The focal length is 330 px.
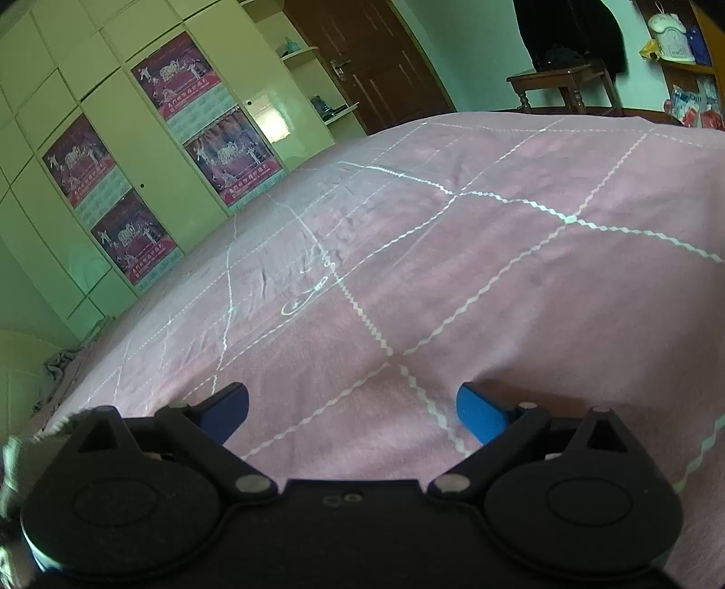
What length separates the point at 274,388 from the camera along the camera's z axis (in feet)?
0.81

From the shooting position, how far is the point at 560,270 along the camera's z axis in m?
0.17

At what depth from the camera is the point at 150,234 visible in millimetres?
1806

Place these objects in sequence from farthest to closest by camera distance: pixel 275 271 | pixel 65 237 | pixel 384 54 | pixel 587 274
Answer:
pixel 384 54, pixel 65 237, pixel 275 271, pixel 587 274

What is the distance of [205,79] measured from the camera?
1.57m

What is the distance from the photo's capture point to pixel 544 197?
22.1 cm

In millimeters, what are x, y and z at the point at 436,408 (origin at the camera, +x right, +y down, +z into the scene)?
(41, 51, 155)

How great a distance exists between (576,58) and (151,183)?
2.53 meters

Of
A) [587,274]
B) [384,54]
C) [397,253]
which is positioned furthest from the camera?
[384,54]

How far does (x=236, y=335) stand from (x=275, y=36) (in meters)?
2.44

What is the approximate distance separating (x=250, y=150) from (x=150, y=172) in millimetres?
647

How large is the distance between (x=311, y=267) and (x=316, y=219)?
0.516 feet

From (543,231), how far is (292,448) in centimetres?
21.3

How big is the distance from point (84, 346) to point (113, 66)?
1.72m

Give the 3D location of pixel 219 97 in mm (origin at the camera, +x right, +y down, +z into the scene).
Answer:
(-796, -1244, 1647)

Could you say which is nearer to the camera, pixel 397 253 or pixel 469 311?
pixel 469 311

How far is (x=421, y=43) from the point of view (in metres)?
2.21

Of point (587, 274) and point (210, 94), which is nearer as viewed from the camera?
point (587, 274)

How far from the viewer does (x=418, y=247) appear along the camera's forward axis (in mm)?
275

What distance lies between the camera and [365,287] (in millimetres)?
276

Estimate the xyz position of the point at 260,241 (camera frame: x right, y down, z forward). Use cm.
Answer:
(-17.8, -12.1, 64.3)

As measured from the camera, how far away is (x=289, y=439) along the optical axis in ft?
0.64

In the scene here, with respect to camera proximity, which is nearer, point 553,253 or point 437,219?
point 553,253
